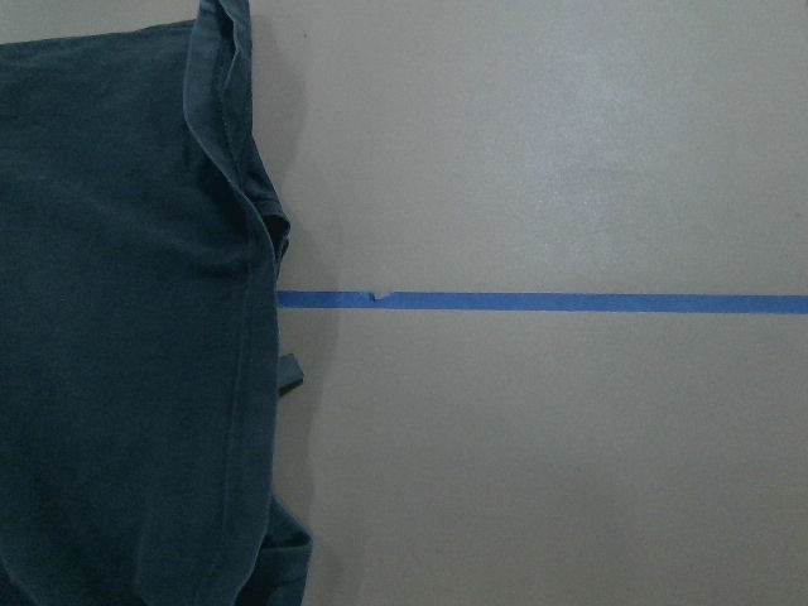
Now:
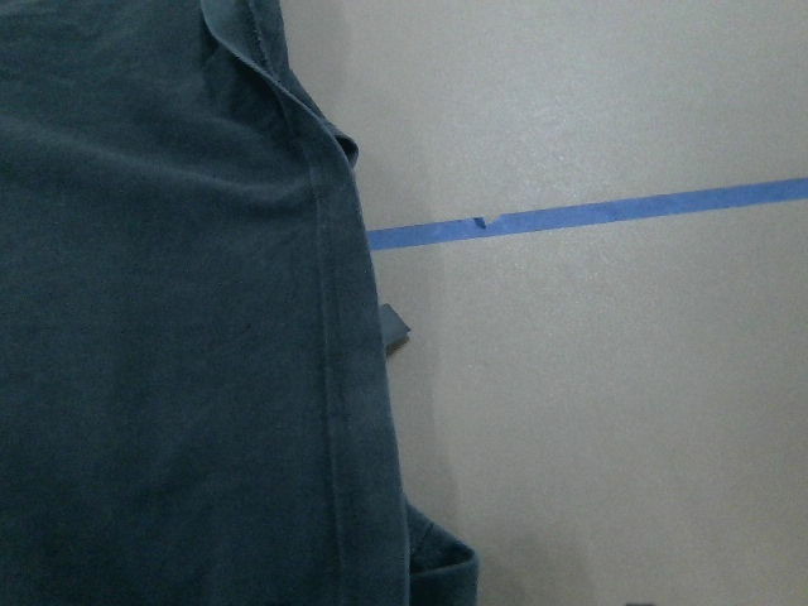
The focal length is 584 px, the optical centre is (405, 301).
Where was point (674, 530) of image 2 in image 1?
[451, 546]
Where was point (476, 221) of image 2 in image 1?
[370, 295]
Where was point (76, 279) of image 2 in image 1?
[74, 305]
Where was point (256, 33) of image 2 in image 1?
[224, 116]
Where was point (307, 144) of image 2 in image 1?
[250, 219]
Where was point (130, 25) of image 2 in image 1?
[133, 87]
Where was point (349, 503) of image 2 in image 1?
[235, 497]
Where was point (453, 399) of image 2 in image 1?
[324, 431]
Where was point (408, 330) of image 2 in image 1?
[303, 374]
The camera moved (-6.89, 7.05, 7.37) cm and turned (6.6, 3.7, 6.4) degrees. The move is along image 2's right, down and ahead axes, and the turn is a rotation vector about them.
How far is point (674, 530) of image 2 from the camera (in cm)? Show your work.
Match in image 1: (451, 546)
Lens distortion: small
Corrected for the turn = (451, 546) rotated by (-6.6, -3.7, -6.4) degrees = (447, 623)
Disparity in x = 447 − 674 = -227 px
Pixels from centre = 447 − 405 = 42 px
Depth = (focal length × move right − pixels from centre × move ahead) ÷ disparity = (584 × (-6.89) − 42 × 7.37) ÷ (-227) = (-4023.76 − 309.54) ÷ (-227) = -4333.3 ÷ (-227) = 19.1 cm
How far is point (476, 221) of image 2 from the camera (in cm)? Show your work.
Match in image 1: (370, 295)
Lens distortion: small
Corrected for the turn = (370, 295) rotated by (-6.6, -3.7, -6.4) degrees = (335, 369)
Disparity in y = 369 − 221 = 148 px
Pixels from centre = 369 − 301 = 68 px
Depth = (focal length × move down − pixels from centre × move ahead) ÷ disparity = (584 × 7.05 − 68 × 7.37) ÷ 148 = (4117.2 − 501.16) ÷ 148 = 3616.04 ÷ 148 = 24.4 cm
